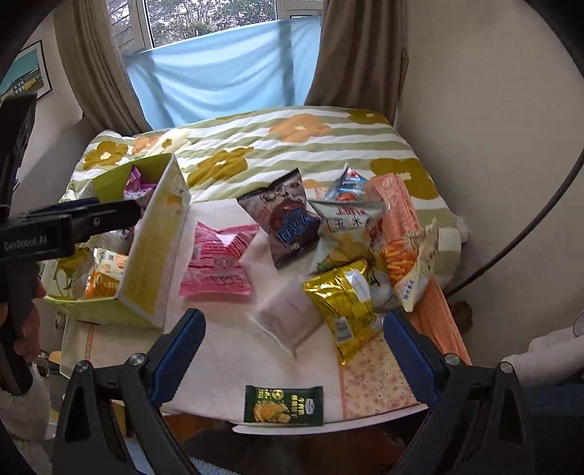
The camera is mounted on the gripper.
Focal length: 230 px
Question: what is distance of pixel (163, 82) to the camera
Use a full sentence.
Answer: From the viewpoint of this photo, pixel (163, 82) is 104.3 cm away.

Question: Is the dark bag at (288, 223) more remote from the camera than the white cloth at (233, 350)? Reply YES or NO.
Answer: YES

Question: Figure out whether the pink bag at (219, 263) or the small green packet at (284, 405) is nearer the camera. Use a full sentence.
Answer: Of the small green packet at (284, 405) and the pink bag at (219, 263), the one in front from the camera's view is the small green packet.

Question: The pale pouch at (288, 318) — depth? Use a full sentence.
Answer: Looking through the camera, the pale pouch at (288, 318) is about 26.7 cm away.

